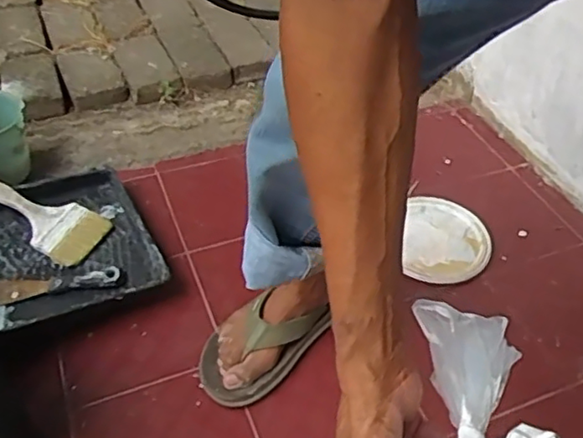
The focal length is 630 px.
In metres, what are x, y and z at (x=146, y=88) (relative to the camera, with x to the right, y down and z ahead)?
(-0.297, -0.266, 1.285)

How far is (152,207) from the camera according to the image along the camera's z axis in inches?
40.97

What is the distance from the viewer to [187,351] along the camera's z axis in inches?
33.05

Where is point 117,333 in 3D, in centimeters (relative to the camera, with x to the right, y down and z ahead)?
(-23.6, 15.5, 86.4)

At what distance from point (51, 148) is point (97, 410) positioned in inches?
22.81

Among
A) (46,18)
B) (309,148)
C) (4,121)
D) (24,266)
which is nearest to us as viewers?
(309,148)

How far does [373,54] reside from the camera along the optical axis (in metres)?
0.317

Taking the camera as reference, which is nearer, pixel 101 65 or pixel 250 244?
pixel 250 244

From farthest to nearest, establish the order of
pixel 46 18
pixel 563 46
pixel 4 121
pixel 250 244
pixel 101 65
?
pixel 46 18, pixel 101 65, pixel 4 121, pixel 563 46, pixel 250 244

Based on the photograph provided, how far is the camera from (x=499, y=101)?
121.5 cm

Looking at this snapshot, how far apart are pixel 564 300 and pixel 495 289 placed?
0.104 metres

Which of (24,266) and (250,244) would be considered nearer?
(250,244)

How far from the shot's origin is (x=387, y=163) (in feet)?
1.130

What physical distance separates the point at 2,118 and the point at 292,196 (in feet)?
2.678

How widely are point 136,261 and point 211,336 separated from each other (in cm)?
17.0

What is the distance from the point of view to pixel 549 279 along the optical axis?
0.958 m

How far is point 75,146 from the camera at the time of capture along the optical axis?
1184 mm

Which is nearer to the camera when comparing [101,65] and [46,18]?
[101,65]

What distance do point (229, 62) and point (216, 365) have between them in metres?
0.770

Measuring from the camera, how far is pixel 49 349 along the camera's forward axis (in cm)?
81.8

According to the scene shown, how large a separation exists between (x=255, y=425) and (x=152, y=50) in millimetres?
895

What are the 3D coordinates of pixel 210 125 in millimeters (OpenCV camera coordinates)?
(-159, -184, 1238)

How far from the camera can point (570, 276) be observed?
3.166 feet
